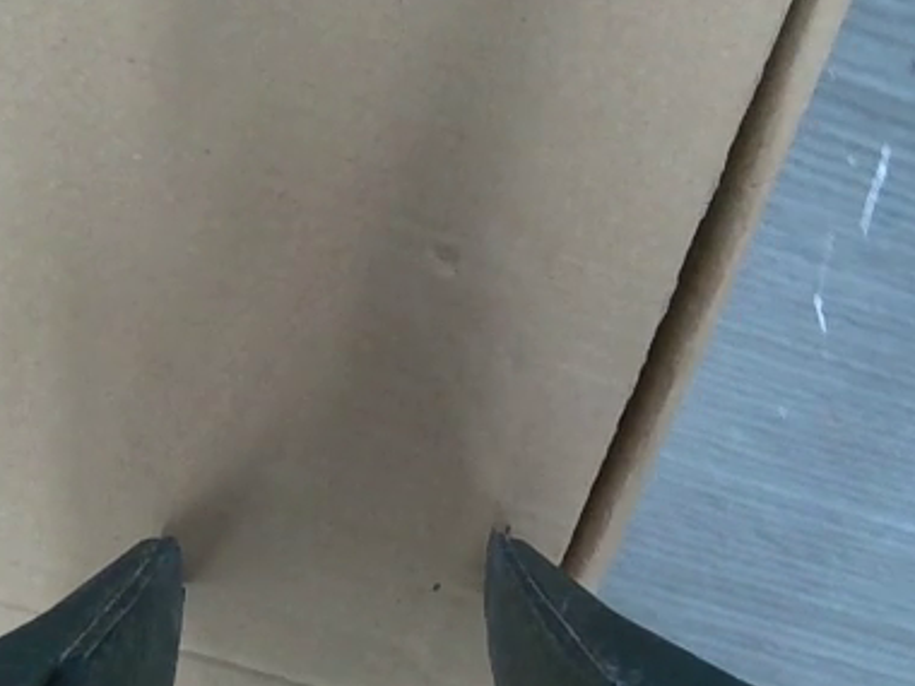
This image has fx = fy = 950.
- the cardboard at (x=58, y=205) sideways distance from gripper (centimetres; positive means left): 4.1
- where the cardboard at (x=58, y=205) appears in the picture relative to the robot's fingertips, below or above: above
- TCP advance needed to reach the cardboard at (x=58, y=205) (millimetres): 38
